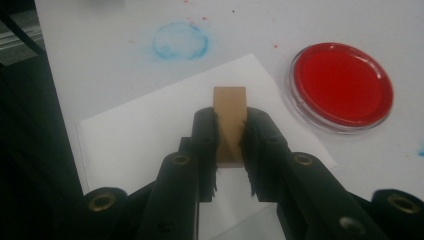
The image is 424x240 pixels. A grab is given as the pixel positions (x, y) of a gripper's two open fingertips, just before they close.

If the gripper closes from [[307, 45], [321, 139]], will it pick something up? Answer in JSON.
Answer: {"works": true}

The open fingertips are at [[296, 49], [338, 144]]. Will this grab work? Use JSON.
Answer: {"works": true}

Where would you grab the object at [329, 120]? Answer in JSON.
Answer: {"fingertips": [[291, 55], [382, 128]]}

